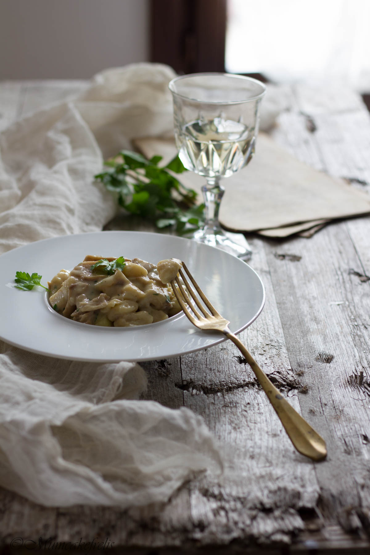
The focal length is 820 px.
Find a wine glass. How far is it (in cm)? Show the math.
Pixel: (215, 138)
Endpoints: (215, 73), (220, 248)
Apparent size = sqrt((220 - 215)^2 + (248 - 73)^2) = 175 px
Real size ≈ 15.8 cm
Distance from the camera = focal length * real size / apparent size = 820 * 15.8 / 175 = 74.0 cm
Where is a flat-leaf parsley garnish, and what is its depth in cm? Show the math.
Pixel: (154, 191)
Endpoints: (106, 161), (203, 222)
Apparent size = sqrt((203 - 106)^2 + (222 - 161)^2) = 115 px
Real size ≈ 11.5 cm
Distance from the camera = focal length * real size / apparent size = 820 * 11.5 / 115 = 82.0 cm
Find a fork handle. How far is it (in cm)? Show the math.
Pixel: (285, 410)
Endpoints: (226, 328), (320, 459)
Apparent size = sqrt((320 - 226)^2 + (459 - 328)^2) = 161 px
Real size ≈ 10.3 cm
Distance from the camera = focal length * real size / apparent size = 820 * 10.3 / 161 = 52.5 cm
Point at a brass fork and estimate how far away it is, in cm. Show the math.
Pixel: (274, 395)
Endpoints: (177, 275), (322, 458)
Apparent size = sqrt((322 - 177)^2 + (458 - 275)^2) = 233 px
Real size ≈ 15.0 cm
Distance from the camera = focal length * real size / apparent size = 820 * 15.0 / 233 = 52.8 cm
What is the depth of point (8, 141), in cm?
91.1
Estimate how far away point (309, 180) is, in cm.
89.5
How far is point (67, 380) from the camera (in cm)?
57.1
